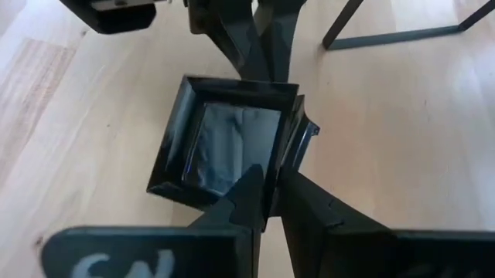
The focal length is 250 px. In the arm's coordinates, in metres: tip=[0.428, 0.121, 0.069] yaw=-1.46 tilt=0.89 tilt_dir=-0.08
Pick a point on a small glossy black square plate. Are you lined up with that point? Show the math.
Small glossy black square plate: pixel (224, 147)
Spot straight below the gripper: (270, 182)
Gap right in the image: about -0.020 m
Gap up in the image: about 0.017 m
Image right, in the arm's axes = (cos(yaw), sin(yaw)) = (cos(-1.46), sin(-1.46)) = (0.111, -0.994)
Image up, in the arm's axes = (-sin(yaw), cos(yaw)) = (0.994, 0.111)
Move = gap right * image right + gap up * image up = -0.020 * (0.111, -0.994) + 0.017 * (0.994, 0.111) = (0.015, 0.022) m
Goal = tip + move = (0.428, 0.121) + (0.015, 0.022) = (0.443, 0.143) m
Length of the move = sqrt(0.015^2 + 0.022^2) = 0.027 m
Lined up (within 0.02 m)? 0.027 >= 0.02, so no
